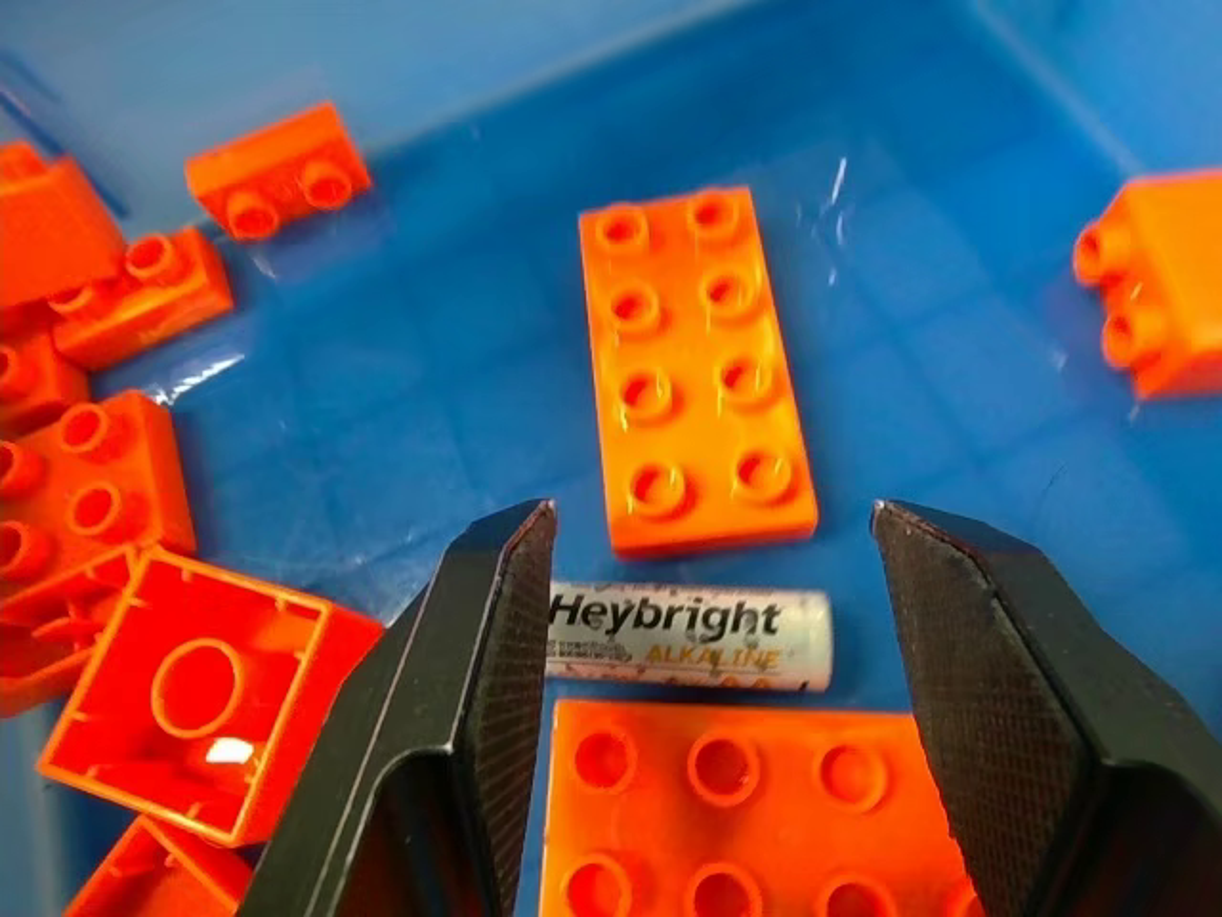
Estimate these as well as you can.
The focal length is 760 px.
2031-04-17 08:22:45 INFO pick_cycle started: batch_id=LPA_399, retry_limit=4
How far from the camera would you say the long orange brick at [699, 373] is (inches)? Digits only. 5.0
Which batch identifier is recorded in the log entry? LPA_399
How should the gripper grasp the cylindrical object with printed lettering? Gently, across its curved sides.
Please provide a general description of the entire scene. Several orange and red-orange toy building bricks are scattered across a blue surface that appears to be the inside of a bin. A cylindrical alkaline battery labelled "Heybright" lies among them. Two dark gripper fingers extend into the view from the lower edge.
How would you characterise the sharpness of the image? The image is somewhat soft, although the large printed lettering remains legible.
